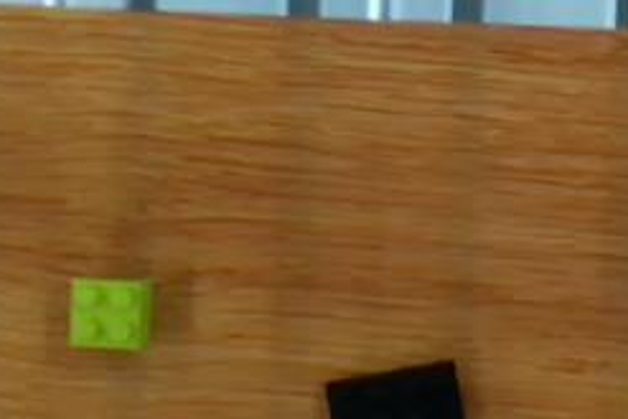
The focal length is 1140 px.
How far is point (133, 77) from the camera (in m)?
0.281
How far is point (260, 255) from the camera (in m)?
0.281
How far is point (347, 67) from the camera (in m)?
0.279
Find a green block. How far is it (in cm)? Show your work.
Pixel: (108, 303)
Edges: (73, 312), (152, 316)
Apparent size = sqrt((152 - 73)^2 + (316 - 312)^2) = 79 px
Physical size ≈ 1.8 cm
Depth = focal length * physical size / apparent size = 1140 * 1.8 / 79 = 26.0 cm
